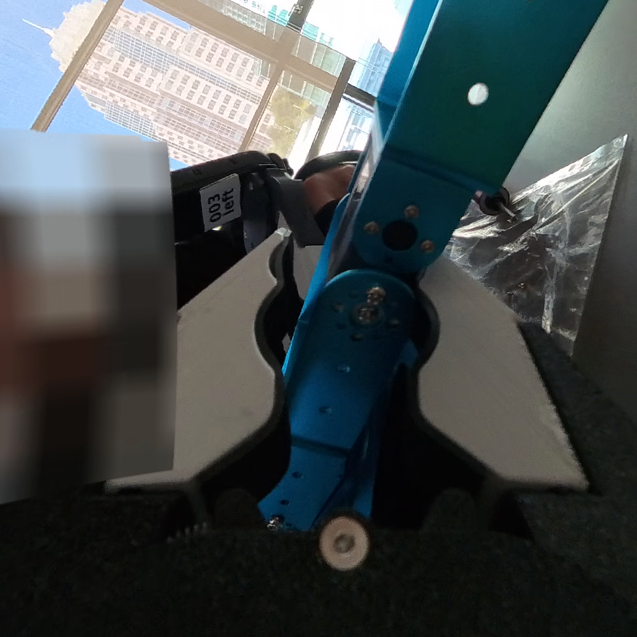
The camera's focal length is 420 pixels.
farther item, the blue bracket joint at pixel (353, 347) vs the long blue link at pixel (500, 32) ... the blue bracket joint
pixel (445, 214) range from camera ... 8.6 cm
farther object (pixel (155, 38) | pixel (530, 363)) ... pixel (155, 38)
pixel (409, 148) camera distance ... 7.6 cm
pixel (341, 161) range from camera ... 26.7 cm
